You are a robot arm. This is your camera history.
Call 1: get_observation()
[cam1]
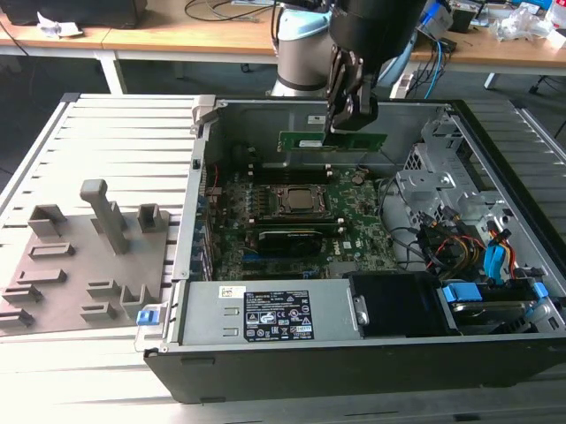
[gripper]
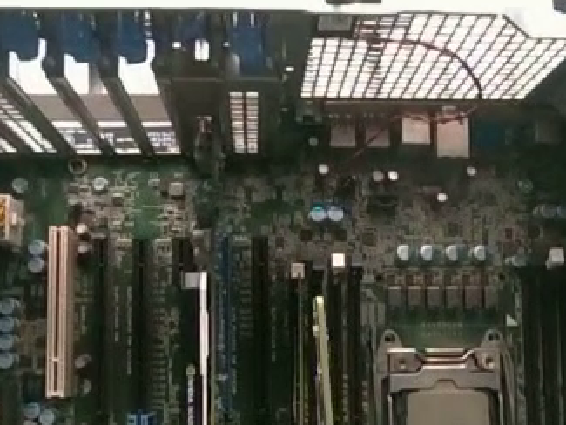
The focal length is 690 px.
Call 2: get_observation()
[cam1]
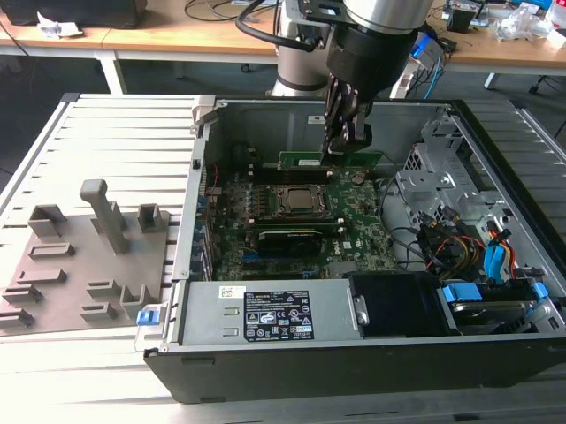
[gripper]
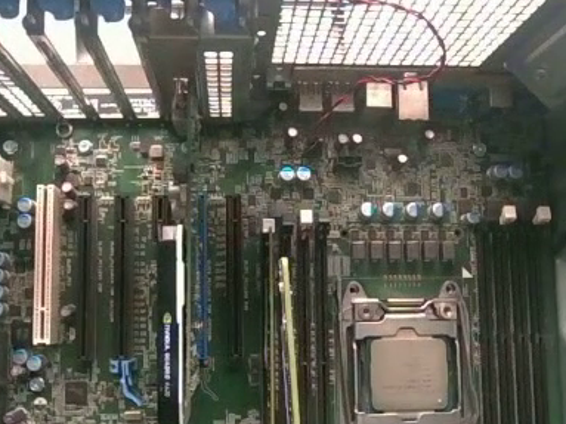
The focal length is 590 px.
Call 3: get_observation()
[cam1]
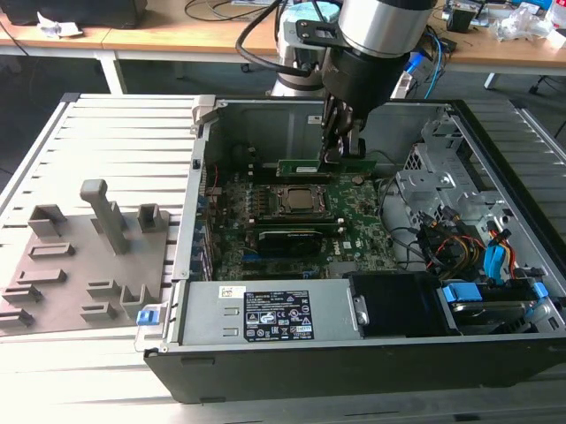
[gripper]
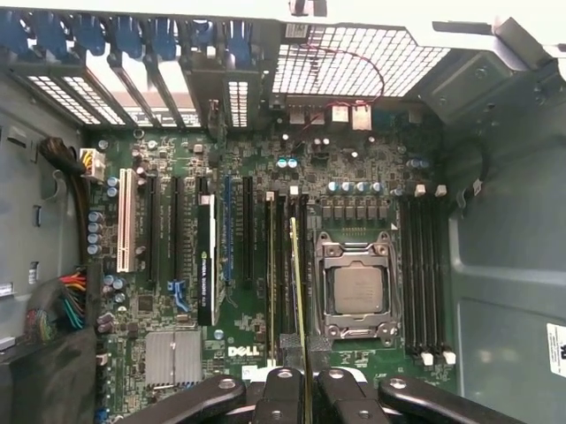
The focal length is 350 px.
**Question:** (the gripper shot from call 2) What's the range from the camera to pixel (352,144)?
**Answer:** It's about 34.4 cm away.

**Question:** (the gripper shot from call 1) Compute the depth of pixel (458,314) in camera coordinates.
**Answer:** Depth: 36.3 cm.

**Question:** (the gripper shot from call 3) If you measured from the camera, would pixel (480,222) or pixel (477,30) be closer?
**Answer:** Pixel (477,30).

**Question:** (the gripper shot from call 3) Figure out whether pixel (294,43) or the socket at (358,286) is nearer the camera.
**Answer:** The closer one is pixel (294,43).

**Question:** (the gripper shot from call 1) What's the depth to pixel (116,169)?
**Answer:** About 37.3 cm.

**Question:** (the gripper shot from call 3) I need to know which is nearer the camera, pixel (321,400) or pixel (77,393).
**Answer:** Pixel (321,400) is in front.

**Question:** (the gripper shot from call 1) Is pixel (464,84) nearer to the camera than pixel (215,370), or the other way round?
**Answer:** pixel (215,370)

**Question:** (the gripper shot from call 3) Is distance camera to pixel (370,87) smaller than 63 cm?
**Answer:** Yep

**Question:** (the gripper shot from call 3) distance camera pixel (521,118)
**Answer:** About 24.1 cm from the camera.

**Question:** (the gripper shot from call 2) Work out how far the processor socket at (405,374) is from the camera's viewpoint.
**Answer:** Its depth is about 32.0 cm.

